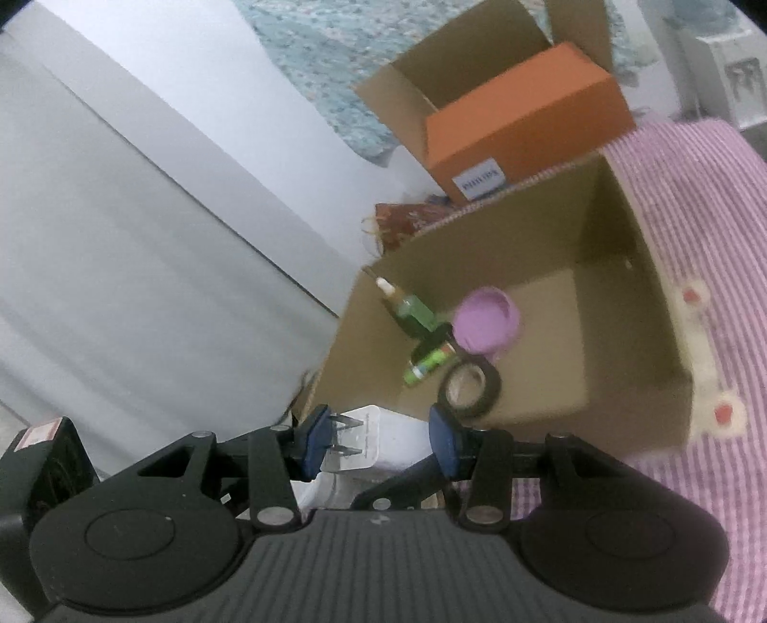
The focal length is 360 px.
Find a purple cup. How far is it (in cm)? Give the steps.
Position in the image: (487, 324)
Opposite edges: (461, 347), (510, 297)
Size in pixels = sqrt((510 - 461)^2 + (347 - 297)^2) = 70 px
True size ≈ 7.1 cm
Depth = focal length * true size / size in pixels = 360 * 7.1 / 70 = 36.5 cm
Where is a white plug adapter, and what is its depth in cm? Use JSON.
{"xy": [367, 432], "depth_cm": 13.3}
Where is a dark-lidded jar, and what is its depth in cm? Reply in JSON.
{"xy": [434, 338], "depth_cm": 40.5}
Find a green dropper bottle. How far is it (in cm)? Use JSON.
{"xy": [412, 312], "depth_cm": 40.5}
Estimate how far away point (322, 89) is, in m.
1.189
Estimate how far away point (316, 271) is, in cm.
124.1
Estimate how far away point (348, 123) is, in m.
1.278
